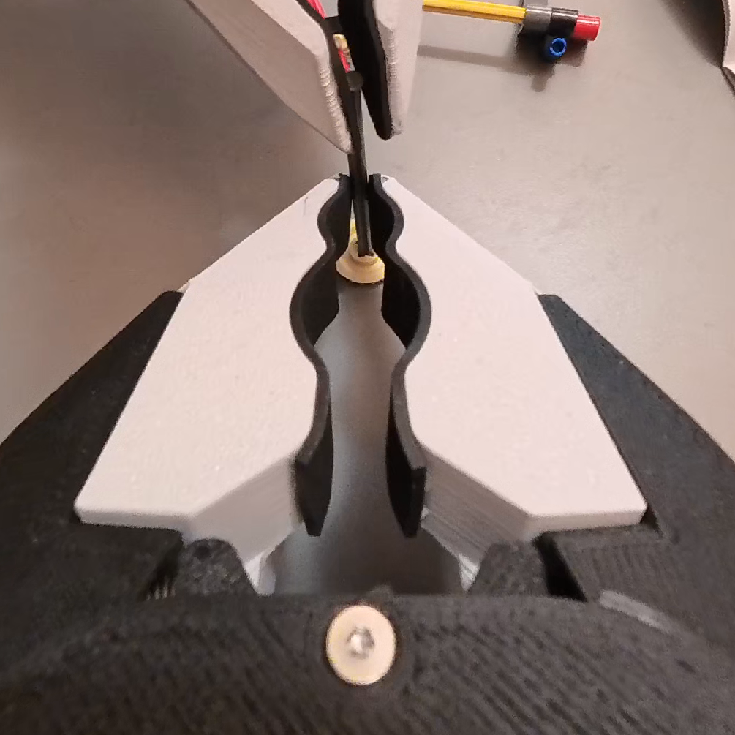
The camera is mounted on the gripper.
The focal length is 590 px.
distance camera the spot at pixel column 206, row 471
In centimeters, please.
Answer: 7.2 centimeters from the camera.
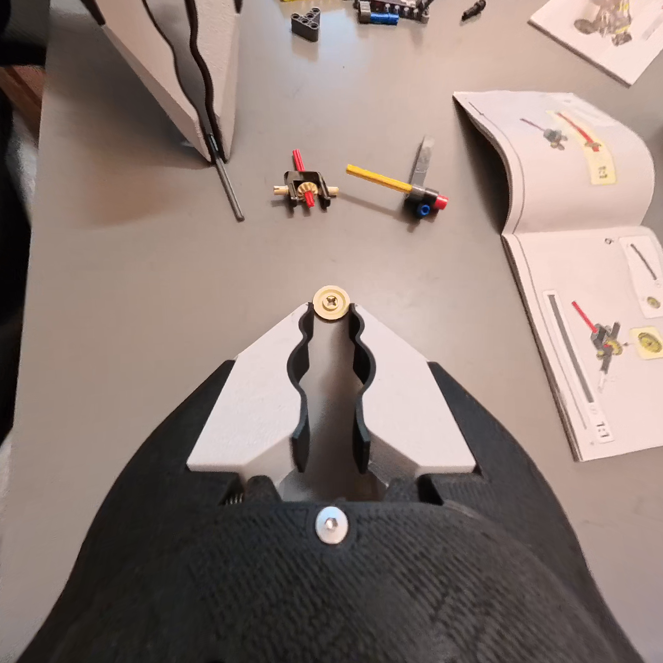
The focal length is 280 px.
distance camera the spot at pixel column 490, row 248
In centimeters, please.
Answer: 17.9 centimeters from the camera.
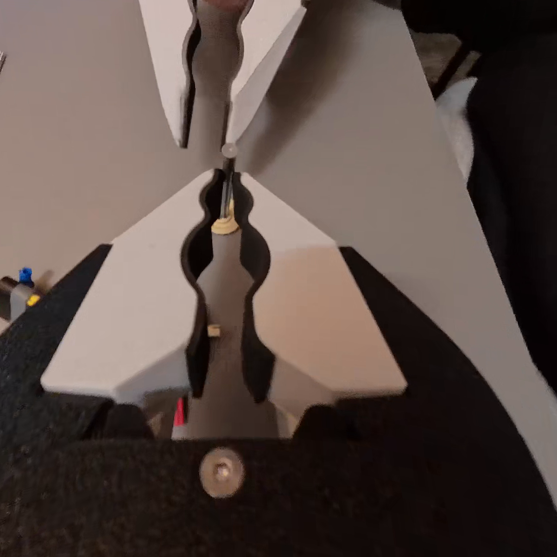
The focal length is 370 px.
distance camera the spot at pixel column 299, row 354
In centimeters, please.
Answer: 7.4 centimeters from the camera.
